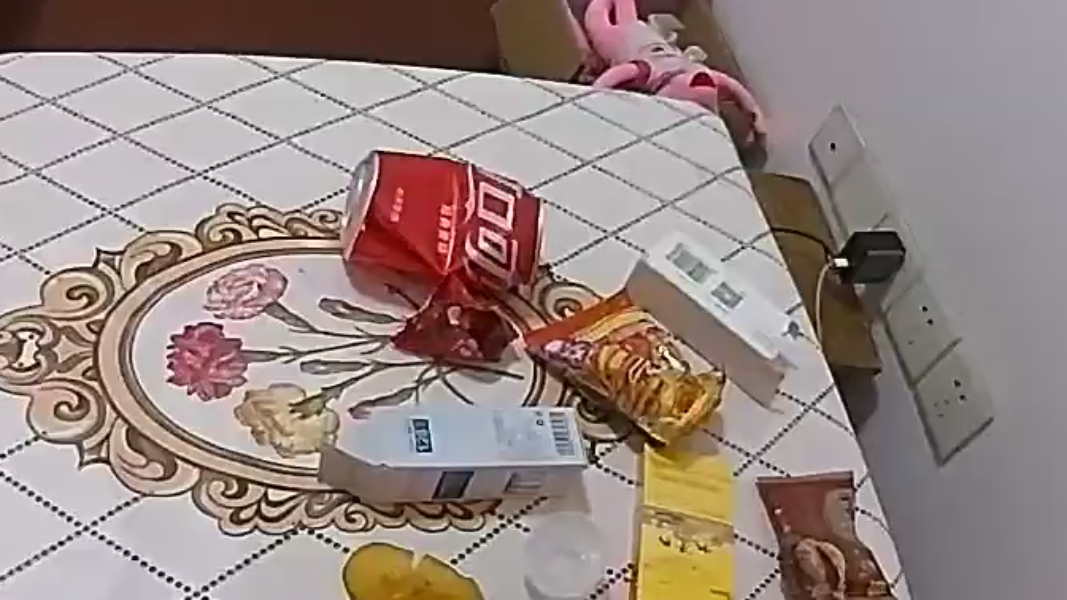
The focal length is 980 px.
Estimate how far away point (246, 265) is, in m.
0.538
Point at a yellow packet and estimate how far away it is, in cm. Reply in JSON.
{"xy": [683, 540], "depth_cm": 50.2}
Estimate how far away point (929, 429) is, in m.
0.944
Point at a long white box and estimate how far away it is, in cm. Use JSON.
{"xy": [459, 456], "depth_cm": 46.8}
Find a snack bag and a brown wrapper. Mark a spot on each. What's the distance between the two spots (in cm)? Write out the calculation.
Snack bag: at (627, 367), depth ≈ 53.5 cm
Brown wrapper: at (823, 540), depth ≈ 51.9 cm
Offset in the image plane ≈ 14.6 cm
Depth offset = 53.5 − 51.9 = 1.6 cm
Straight-line distance = √(offset in the image plane² + depth offset²) = √(14.6² + 1.6²) = 14.7 cm
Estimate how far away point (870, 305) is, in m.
1.028
